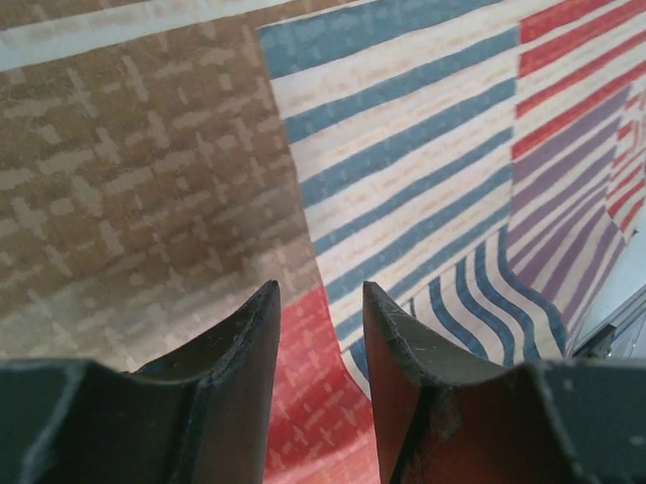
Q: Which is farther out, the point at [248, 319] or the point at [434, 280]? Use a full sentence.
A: Given the point at [248, 319] and the point at [434, 280], the farther one from the lens is the point at [434, 280].
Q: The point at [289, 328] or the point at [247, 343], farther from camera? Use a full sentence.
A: Given the point at [289, 328] and the point at [247, 343], the farther one from the lens is the point at [289, 328].
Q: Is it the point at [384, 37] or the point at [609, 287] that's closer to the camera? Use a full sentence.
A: From the camera's viewpoint, the closer of the point at [384, 37] and the point at [609, 287] is the point at [384, 37].
